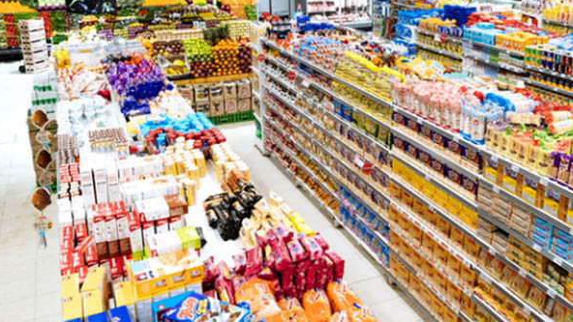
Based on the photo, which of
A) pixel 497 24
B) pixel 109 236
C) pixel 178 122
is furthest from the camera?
pixel 497 24

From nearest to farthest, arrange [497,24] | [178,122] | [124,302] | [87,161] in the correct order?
1. [124,302]
2. [87,161]
3. [178,122]
4. [497,24]

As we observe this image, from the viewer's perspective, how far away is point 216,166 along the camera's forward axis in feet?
19.6

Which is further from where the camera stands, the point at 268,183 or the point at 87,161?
the point at 268,183

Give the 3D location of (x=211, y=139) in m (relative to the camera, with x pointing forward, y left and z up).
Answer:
(6.41, 0.75, 0.21)

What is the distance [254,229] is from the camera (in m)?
4.73

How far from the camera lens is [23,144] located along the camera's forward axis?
38.4ft

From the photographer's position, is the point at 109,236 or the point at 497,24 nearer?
the point at 109,236

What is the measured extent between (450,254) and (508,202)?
1080 mm

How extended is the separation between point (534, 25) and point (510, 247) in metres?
8.35

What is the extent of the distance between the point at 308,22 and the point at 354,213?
4.16 metres

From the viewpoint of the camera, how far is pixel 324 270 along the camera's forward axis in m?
4.54

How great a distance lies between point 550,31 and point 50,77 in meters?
8.39

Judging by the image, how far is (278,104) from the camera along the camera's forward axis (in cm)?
984

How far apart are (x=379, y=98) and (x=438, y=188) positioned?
1365mm

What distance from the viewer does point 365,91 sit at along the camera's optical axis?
6669 mm

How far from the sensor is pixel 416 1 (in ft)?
50.5

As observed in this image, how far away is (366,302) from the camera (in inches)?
243

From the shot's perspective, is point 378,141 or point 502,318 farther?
point 378,141

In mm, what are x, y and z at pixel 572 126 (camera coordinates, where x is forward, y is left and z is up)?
(4551, -2181, 265)

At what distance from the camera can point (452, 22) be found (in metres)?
11.6

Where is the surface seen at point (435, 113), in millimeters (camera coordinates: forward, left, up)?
(5370, -1319, 416)

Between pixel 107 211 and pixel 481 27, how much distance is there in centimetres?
799
